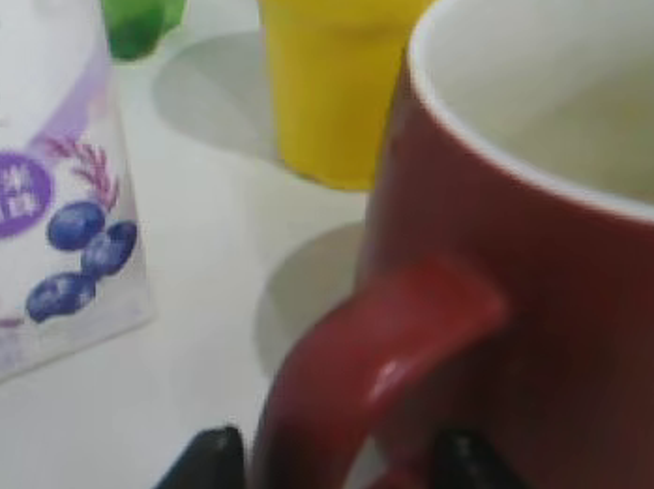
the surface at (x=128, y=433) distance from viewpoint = 0.183 meters.
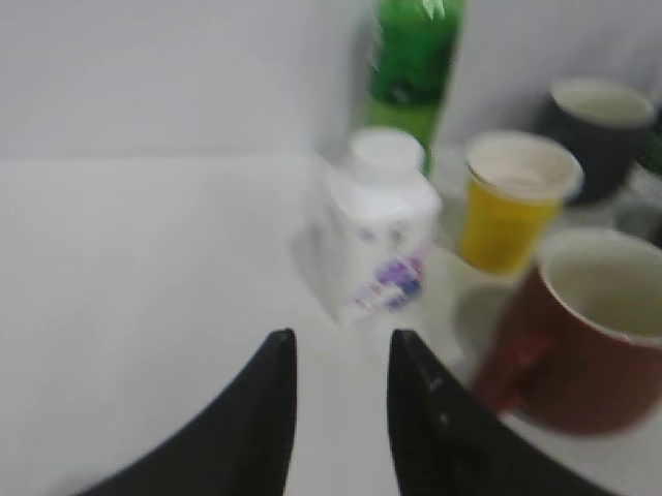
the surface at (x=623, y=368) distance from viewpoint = 0.231 meters.
